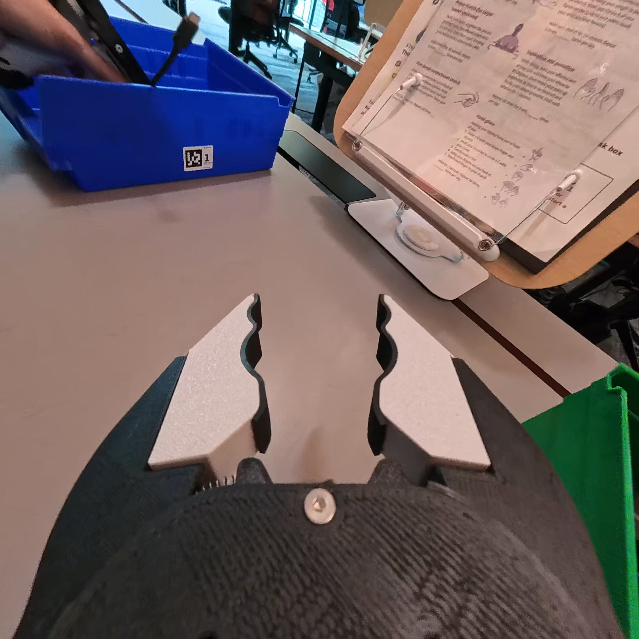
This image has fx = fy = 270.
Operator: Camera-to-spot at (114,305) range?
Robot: approx. 9 in
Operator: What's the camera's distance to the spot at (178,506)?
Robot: approx. 2 in
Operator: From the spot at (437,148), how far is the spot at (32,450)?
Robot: approx. 16 in
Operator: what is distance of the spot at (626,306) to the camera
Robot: approx. 54 in
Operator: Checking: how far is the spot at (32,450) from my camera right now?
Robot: approx. 6 in
